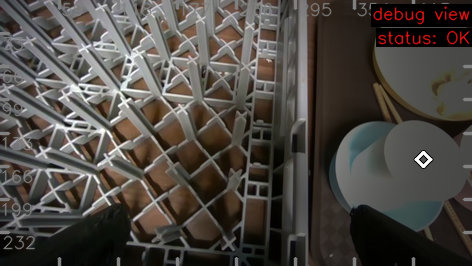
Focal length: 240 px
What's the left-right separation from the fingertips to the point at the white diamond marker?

169 mm to the right

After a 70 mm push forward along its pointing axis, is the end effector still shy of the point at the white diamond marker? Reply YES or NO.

YES

